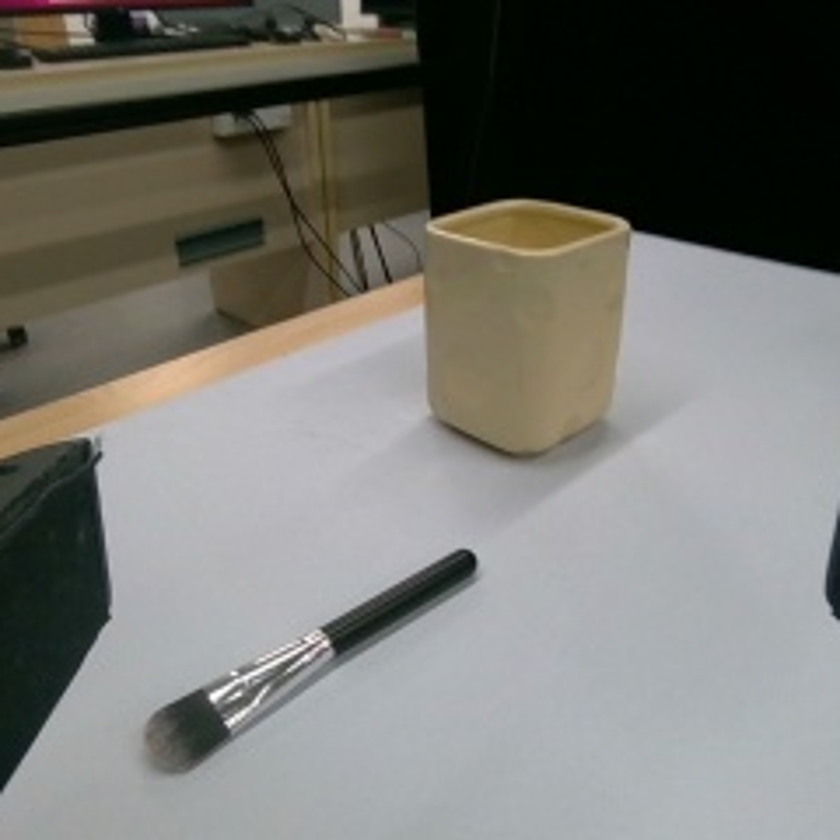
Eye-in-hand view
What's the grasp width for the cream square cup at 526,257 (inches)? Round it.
4 inches.
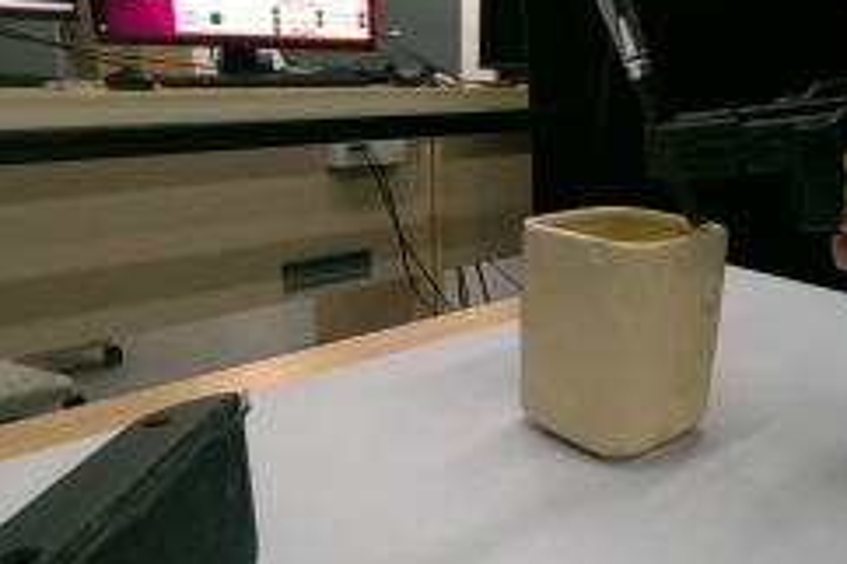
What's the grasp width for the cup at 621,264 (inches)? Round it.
4 inches.
